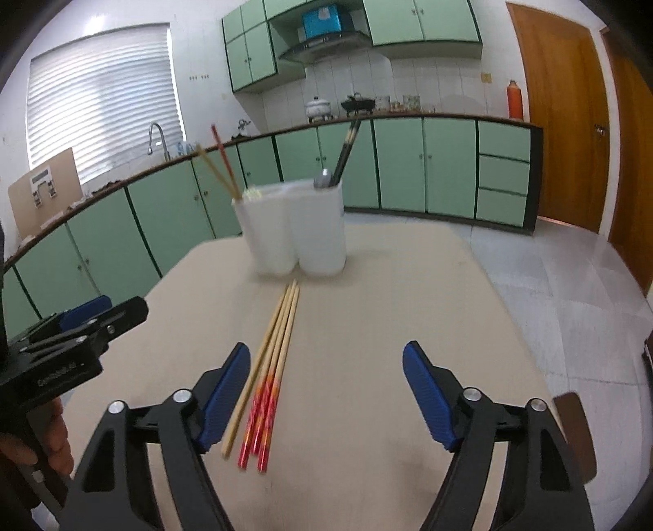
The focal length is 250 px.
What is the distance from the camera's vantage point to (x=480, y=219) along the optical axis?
1495 millimetres

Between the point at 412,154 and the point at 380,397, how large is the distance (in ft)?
5.631

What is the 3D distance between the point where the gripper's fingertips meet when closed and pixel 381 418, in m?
0.097

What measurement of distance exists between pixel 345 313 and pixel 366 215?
1769mm

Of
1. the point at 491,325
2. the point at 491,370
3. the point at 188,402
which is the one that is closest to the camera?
the point at 188,402

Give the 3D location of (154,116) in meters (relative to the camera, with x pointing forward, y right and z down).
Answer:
(1.400, -1.457, -1.366)

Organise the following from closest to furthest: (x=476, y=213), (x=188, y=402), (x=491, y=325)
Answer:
(x=188, y=402) → (x=491, y=325) → (x=476, y=213)

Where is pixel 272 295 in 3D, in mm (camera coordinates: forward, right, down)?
(339, -75, 24)

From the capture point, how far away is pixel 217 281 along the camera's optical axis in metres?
0.396

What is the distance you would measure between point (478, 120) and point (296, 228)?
156.8 centimetres

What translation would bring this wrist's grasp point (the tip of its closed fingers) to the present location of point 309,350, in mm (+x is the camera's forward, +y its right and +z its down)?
(120, -19, 37)

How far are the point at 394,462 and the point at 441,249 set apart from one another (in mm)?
325

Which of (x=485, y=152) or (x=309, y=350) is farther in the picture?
(x=485, y=152)

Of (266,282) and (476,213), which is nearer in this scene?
(266,282)

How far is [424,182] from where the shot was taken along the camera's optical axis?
158.4 centimetres

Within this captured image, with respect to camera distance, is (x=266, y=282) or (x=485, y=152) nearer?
(x=266, y=282)

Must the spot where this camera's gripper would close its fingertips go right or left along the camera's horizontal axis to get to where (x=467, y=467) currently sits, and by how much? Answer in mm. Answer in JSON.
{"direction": "right", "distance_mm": 33}

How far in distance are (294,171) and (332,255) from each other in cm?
200.3

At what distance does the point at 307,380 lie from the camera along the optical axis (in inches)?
8.61

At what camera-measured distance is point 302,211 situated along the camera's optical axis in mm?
305

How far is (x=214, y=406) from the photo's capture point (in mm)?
68

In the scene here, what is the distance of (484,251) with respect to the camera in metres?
1.263

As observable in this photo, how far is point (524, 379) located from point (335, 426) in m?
0.177

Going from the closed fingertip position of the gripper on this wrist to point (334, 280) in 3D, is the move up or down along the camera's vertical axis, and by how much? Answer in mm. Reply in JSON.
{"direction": "up", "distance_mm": 33}

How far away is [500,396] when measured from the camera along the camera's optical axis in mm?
160

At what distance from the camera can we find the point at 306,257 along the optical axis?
0.351m

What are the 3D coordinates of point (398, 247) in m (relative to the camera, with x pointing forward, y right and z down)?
(0.398, 0.117, -0.050)
